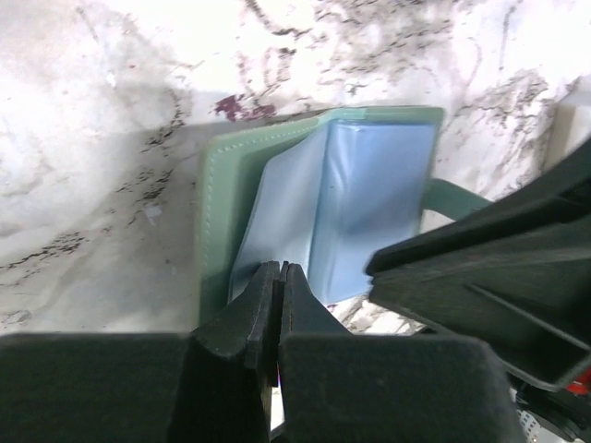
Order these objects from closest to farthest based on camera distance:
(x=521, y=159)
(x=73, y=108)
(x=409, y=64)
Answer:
(x=73, y=108) < (x=409, y=64) < (x=521, y=159)

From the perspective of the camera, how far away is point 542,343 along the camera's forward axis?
14.4 centimetres

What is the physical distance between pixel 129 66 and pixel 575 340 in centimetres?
17.6

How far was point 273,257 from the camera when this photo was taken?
6.25 inches

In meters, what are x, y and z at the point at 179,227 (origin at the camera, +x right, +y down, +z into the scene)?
(-0.045, 0.001, 0.137)

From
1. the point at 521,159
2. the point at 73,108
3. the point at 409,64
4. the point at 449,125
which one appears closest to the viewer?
the point at 73,108

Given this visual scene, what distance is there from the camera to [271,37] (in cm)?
13.0

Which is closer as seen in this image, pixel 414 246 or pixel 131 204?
pixel 131 204

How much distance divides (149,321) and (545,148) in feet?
1.248

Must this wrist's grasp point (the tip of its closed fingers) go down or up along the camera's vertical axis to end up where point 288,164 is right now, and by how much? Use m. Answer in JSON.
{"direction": "up", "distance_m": 0.043}

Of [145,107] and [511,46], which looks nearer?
[145,107]

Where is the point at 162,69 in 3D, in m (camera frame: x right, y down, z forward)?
(-0.042, -0.049, 0.112)

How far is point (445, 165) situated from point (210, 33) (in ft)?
0.593

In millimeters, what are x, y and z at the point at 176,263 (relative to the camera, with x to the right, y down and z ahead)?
(-48, 15, 143)

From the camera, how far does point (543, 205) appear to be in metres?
0.136

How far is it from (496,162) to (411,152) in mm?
147

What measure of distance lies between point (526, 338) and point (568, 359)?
0.048ft

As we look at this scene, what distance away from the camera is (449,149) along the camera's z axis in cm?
23.7

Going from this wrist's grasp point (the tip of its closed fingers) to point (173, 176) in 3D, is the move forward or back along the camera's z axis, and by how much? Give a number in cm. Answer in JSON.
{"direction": "back", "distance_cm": 2.1}

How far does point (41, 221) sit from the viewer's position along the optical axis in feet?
0.353

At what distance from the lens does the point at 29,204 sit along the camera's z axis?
10.4 centimetres

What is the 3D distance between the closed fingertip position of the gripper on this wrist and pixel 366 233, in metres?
0.061

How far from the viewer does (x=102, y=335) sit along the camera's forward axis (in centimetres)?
3.4

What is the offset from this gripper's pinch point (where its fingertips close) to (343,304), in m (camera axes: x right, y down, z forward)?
(0.035, 0.031, 0.084)

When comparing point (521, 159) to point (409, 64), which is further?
point (521, 159)

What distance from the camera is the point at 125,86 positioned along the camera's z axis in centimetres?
10.7

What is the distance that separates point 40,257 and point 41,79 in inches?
2.08
